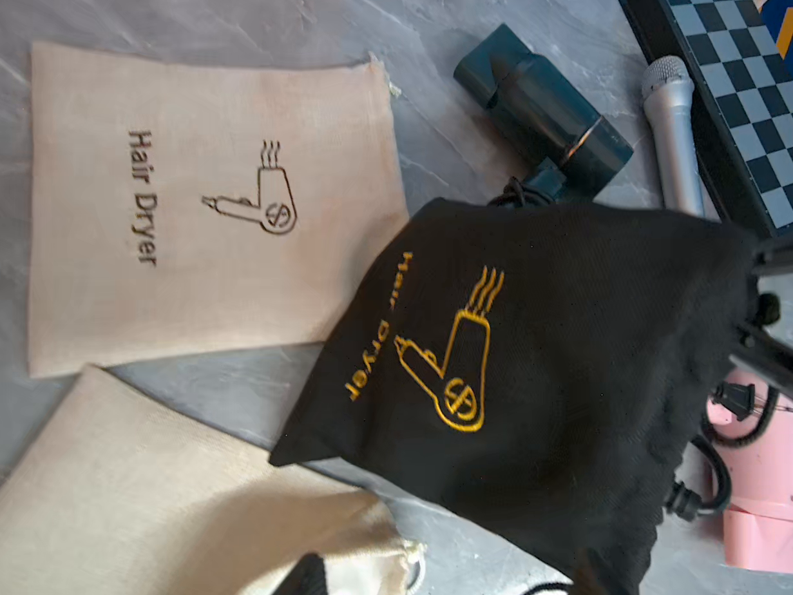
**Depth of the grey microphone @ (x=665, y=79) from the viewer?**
43.1 centimetres

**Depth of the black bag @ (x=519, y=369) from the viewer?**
18.1 centimetres

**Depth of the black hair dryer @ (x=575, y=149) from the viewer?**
35.1 centimetres

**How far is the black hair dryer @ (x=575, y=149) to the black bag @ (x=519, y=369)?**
24.0 centimetres

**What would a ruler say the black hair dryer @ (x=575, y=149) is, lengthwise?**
15.4 centimetres

